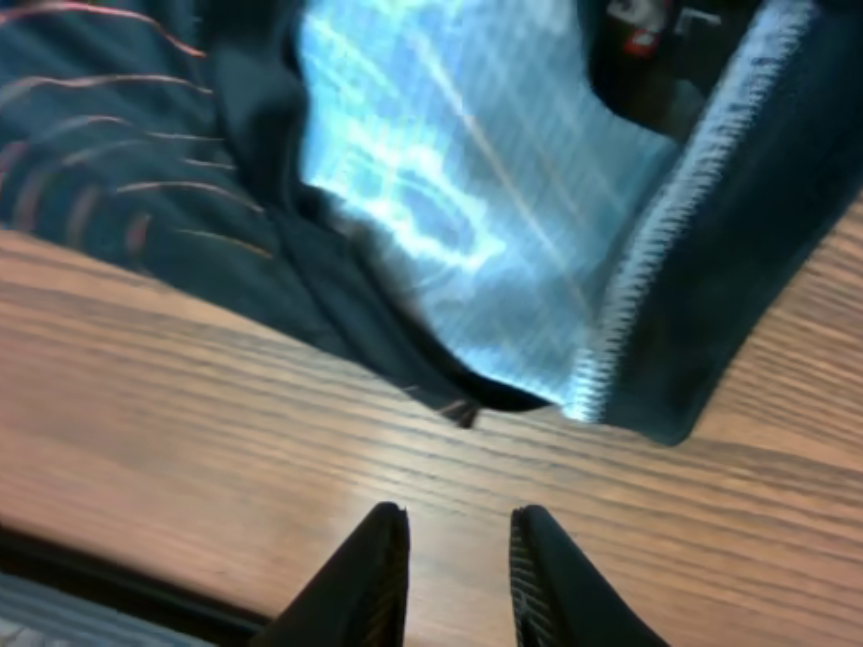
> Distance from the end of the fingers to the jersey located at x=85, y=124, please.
Around 4.9 inches to the jersey located at x=85, y=124.
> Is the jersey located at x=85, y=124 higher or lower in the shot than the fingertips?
In the shot, the jersey located at x=85, y=124 appears higher than the fingertips.
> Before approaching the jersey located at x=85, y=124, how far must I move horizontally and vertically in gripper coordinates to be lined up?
Go 3.4 inches to the left and 2.2 inches up.
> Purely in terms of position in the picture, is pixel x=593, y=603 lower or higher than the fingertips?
In the picture, pixel x=593, y=603 appears lower than the fingertips.
